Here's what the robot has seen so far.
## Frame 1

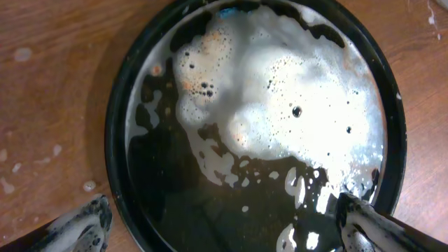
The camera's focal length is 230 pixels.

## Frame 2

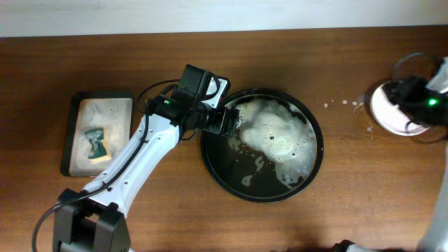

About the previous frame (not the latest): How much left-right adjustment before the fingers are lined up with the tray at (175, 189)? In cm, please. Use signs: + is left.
5.0
